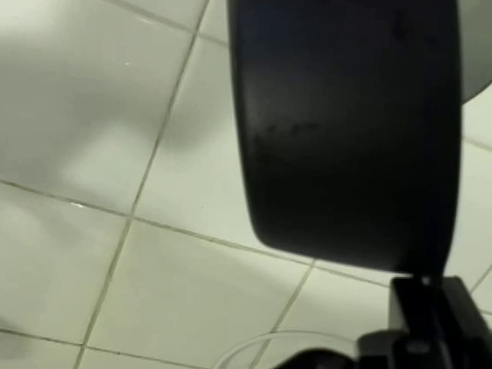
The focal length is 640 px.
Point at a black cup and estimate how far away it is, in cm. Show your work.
Location: (346, 98)
Edges: (234, 99), (461, 99)
Size in pixels = 461 − 234 = 227 px
Physical size ≈ 4.3 cm
Distance from the camera = focal length × physical size / size in pixels = 640 × 4.3 / 227 = 12.1 cm
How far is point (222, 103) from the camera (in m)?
0.332
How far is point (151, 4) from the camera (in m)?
0.294
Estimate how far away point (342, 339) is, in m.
0.472
